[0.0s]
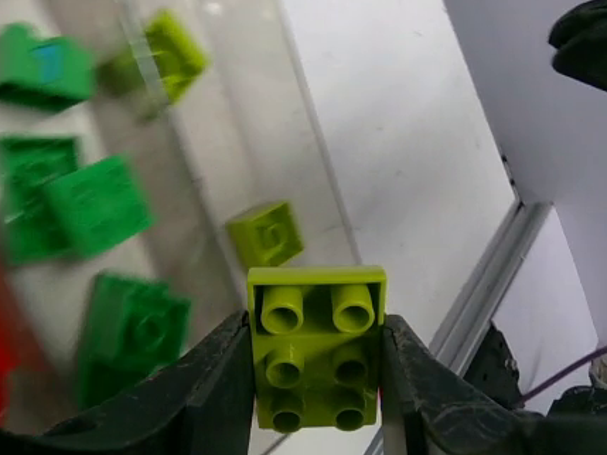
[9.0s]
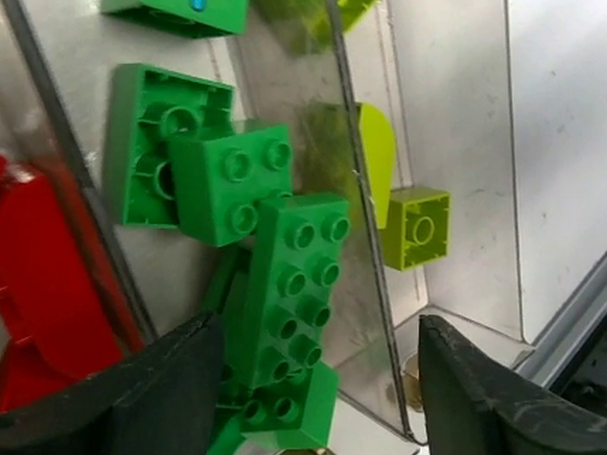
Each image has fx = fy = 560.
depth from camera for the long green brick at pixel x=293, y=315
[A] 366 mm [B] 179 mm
B
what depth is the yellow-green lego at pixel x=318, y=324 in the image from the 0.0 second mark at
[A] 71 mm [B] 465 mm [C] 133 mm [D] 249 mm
C
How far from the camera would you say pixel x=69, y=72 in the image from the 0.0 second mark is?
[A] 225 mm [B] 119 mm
A
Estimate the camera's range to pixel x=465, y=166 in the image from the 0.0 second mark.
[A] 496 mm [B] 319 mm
A
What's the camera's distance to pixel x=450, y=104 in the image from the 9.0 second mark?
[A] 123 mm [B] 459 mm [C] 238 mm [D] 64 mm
C
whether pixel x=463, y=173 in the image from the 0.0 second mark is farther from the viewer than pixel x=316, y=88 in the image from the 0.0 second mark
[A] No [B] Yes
B
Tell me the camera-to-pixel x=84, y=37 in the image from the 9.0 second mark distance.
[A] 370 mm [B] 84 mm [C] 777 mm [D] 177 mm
D
